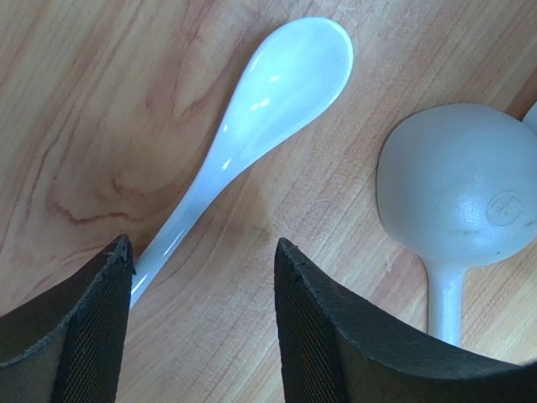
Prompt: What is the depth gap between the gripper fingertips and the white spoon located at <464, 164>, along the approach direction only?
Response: 1.0 centimetres

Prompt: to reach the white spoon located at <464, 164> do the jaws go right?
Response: Yep

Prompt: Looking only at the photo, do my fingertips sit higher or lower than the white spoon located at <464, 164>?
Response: Lower

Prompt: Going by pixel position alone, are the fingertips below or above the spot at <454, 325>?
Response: Above

